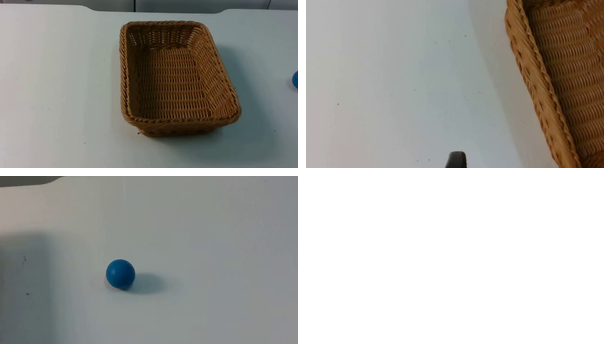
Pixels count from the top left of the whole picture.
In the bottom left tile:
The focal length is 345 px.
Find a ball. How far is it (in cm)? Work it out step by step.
Position in the image: (120, 273)
Edge pixels: (106, 267), (133, 280)
Size in pixels = √((133 − 106)² + (280 − 267)²) = 30 px
Physical size ≈ 4.4 cm
Depth = focal length × physical size / size in pixels = 345 × 4.4 / 30 = 50.6 cm
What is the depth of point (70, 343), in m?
0.46
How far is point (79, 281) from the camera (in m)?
0.54
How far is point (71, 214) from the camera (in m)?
0.65
